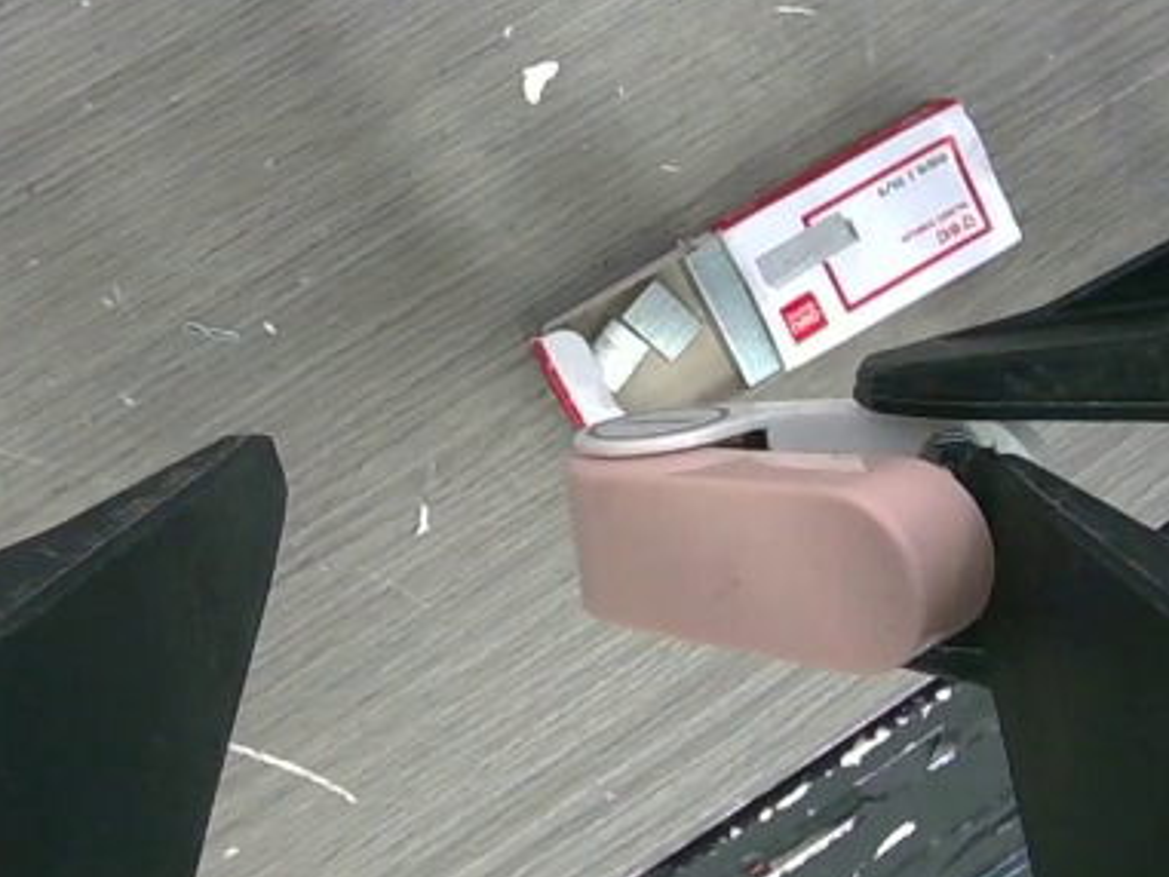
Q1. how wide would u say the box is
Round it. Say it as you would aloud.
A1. Four centimetres.

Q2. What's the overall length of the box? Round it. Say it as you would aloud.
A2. Twelve centimetres.

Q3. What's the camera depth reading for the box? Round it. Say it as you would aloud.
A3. Twenty-nine centimetres.

